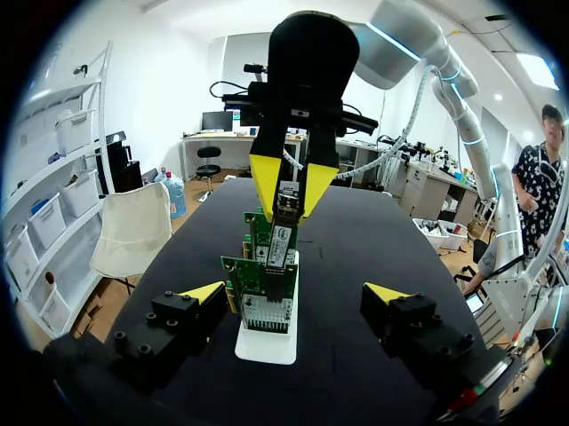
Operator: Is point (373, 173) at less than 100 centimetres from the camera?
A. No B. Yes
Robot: A
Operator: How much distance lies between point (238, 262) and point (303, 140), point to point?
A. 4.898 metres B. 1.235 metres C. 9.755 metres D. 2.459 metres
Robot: D
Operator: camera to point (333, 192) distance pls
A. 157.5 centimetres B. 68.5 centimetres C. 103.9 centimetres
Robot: B
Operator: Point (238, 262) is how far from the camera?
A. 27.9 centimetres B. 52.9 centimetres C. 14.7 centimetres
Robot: C
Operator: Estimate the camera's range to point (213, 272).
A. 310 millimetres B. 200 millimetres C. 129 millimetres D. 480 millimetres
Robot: A
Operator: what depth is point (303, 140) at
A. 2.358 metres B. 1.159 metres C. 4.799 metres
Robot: A
